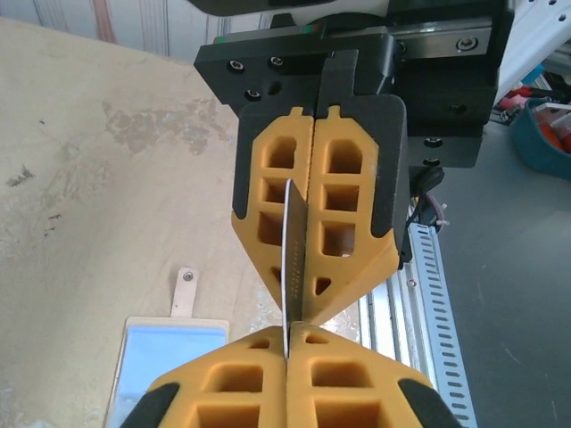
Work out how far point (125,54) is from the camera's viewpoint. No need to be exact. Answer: 60 cm
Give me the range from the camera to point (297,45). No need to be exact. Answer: 11 cm
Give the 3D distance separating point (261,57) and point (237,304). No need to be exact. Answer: 32 cm
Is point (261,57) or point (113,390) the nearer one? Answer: point (261,57)
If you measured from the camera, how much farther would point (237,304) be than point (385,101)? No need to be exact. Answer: 30 cm
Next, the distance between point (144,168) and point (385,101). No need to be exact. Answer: 43 cm
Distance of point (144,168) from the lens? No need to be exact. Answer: 47 cm
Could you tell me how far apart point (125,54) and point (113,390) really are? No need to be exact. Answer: 53 cm
